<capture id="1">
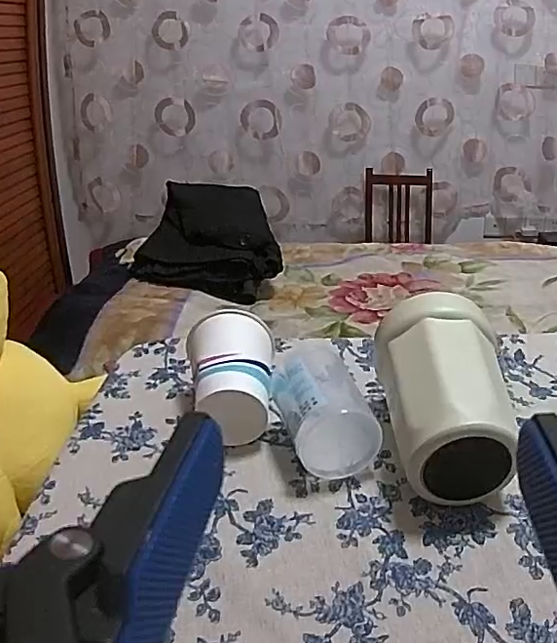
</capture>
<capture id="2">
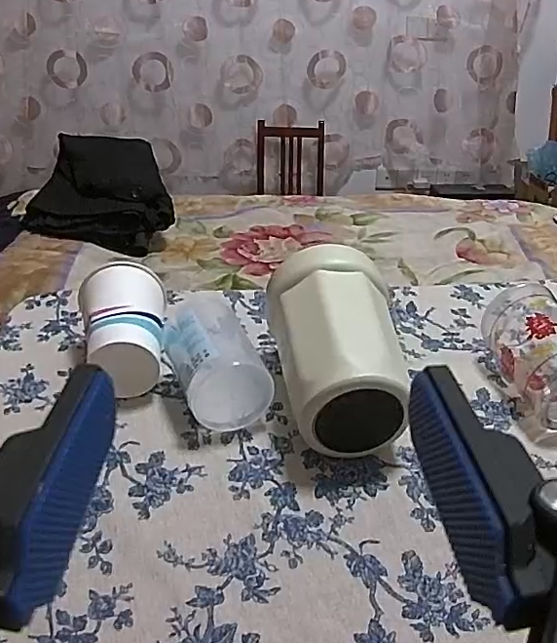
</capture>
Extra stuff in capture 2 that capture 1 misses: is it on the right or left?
right
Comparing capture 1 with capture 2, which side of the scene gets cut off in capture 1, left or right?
right
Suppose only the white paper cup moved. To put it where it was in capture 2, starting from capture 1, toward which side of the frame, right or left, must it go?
left
